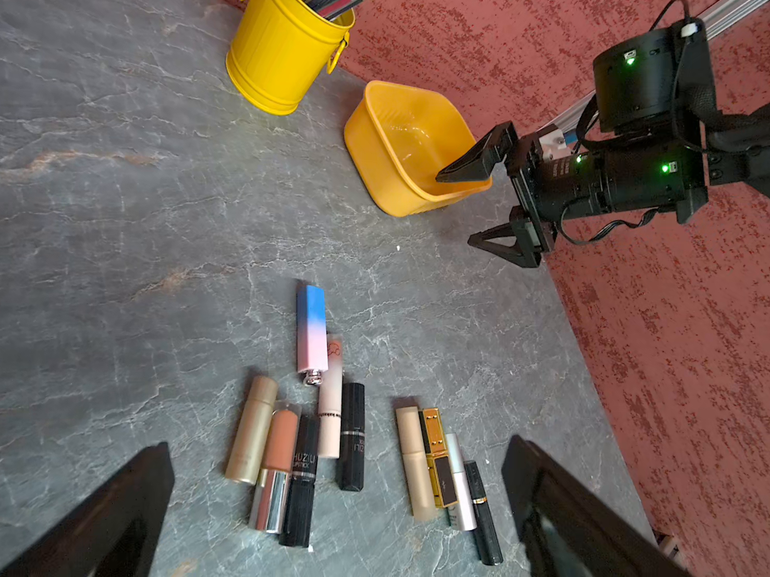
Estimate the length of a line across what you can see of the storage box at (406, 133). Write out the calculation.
Real size ≈ 17.1 cm
Opposite edges: (384, 81), (438, 207)
Size in pixels = √((438 − 384)² + (207 − 81)²) = 137 px
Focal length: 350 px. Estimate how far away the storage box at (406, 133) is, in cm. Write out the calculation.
Depth = focal length × real size ÷ size in pixels = 350 × 17.1 ÷ 137 = 43.7 cm
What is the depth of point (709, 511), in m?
0.562
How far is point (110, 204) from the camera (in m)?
0.259
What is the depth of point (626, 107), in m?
0.282
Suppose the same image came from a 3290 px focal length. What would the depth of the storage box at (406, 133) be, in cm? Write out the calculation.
Depth = focal length × real size ÷ size in pixels = 3290 × 17.1 ÷ 137 = 410.6 cm
